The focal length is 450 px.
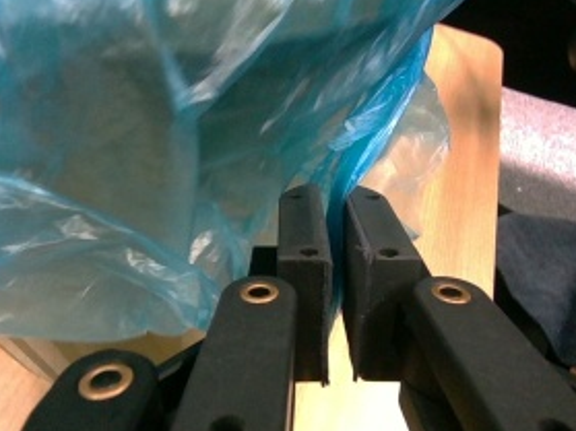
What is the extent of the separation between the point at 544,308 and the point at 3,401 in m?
0.32

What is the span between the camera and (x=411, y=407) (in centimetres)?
7.5

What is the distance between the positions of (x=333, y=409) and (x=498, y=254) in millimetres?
203

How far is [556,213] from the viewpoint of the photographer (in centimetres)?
123.5

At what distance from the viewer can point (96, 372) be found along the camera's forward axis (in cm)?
5.9

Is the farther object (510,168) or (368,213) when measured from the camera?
(510,168)

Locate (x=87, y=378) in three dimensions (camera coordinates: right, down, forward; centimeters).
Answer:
(-2.6, 2.1, 5.8)

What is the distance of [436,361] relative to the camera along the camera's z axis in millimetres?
64

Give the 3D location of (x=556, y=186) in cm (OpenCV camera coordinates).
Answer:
(78.9, -8.5, 131.2)

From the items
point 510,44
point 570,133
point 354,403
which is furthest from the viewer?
point 570,133

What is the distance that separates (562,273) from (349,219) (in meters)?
0.30

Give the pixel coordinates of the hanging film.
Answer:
(162, 168)

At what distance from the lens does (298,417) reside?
0.705ft

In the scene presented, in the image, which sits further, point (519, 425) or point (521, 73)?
point (521, 73)

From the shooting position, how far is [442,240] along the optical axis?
11.76 inches

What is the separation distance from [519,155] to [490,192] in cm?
119.2

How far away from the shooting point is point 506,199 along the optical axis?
1.25 metres

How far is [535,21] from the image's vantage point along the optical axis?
3.657 ft
